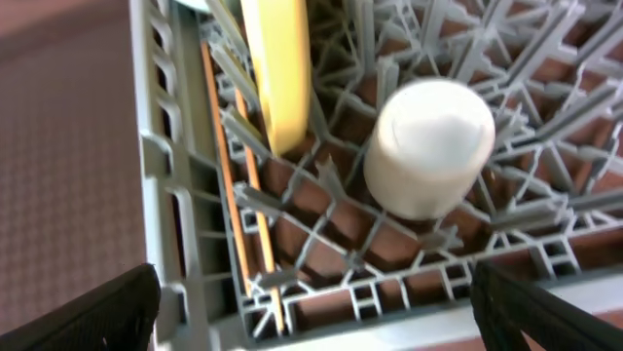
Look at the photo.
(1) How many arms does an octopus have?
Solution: Eight arms
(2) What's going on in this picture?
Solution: A robot's gripper is over a grey rack holding a whitish cup-like object, a yellow item and some thin orange-brown sticks, on a brownish surface.
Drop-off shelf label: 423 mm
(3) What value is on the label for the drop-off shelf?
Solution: The drop-off shelf label says 423 mm.
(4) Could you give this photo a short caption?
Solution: White cup in a drying rack
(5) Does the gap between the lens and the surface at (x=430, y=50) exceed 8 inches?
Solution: Yes.
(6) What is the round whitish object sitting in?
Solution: It is sitting in a grey rack with lots of slats and prongs.
